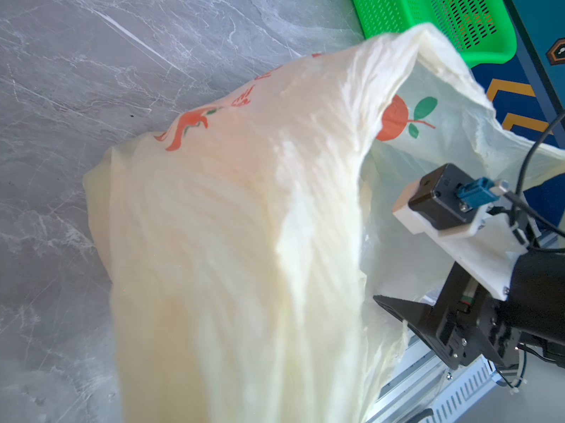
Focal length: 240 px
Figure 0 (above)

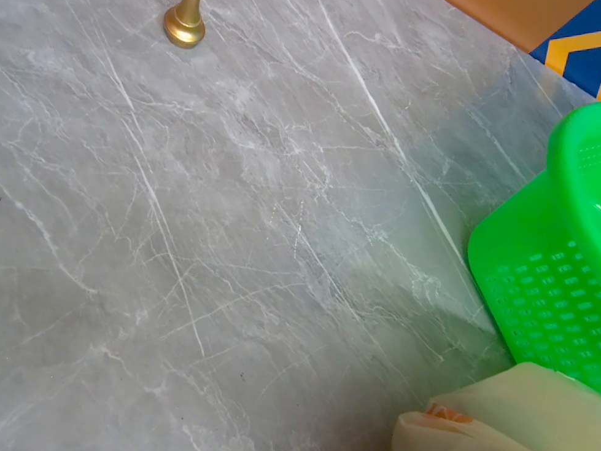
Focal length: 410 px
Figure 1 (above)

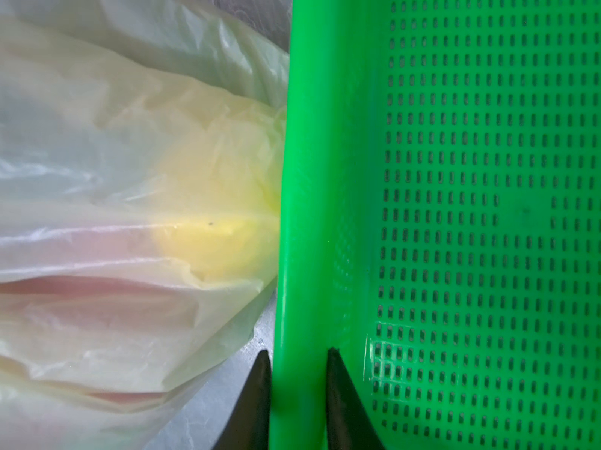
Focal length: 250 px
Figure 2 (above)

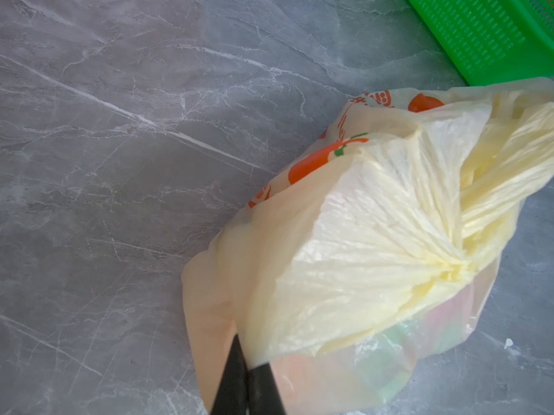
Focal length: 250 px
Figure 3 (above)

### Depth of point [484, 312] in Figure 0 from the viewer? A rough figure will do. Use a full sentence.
The estimated depth of point [484, 312] in Figure 0 from the camera is 0.18 m.

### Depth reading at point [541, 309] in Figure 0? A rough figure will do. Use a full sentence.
Along the camera's viewing axis, point [541, 309] in Figure 0 is 0.17 m out.

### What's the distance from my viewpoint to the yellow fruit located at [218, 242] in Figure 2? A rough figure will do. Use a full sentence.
Seen from the camera, the yellow fruit located at [218, 242] in Figure 2 lies at a depth of 0.09 m.

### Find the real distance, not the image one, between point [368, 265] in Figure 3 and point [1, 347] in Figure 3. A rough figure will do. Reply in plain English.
Straight-line distance, point [368, 265] in Figure 3 to point [1, 347] in Figure 3: 0.29 m.

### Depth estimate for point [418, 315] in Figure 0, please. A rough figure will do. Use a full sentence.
Looking through the camera, point [418, 315] in Figure 0 is about 0.21 m away.

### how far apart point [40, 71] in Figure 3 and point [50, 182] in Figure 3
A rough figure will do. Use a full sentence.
The straight-line distance between point [40, 71] in Figure 3 and point [50, 182] in Figure 3 is 0.13 m.

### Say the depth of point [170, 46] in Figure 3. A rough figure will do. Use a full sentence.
Along the camera's viewing axis, point [170, 46] in Figure 3 is 0.30 m out.

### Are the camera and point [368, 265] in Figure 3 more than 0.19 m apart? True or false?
False

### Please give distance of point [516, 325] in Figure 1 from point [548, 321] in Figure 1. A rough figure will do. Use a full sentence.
The Euclidean distance from point [516, 325] in Figure 1 to point [548, 321] in Figure 1 measures 0.02 m.

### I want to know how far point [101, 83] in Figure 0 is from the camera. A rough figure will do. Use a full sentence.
Along the camera's viewing axis, point [101, 83] in Figure 0 is 0.26 m out.

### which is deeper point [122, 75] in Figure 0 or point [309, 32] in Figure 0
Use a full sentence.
Between point [122, 75] in Figure 0 and point [309, 32] in Figure 0, the greater distance from the camera belongs to point [309, 32] in Figure 0.

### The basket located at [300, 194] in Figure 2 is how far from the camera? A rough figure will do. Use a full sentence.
The basket located at [300, 194] in Figure 2 is at a depth of 0.07 m.

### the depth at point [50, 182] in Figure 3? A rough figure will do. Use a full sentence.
Seen from the camera, point [50, 182] in Figure 3 lies at a depth of 0.22 m.

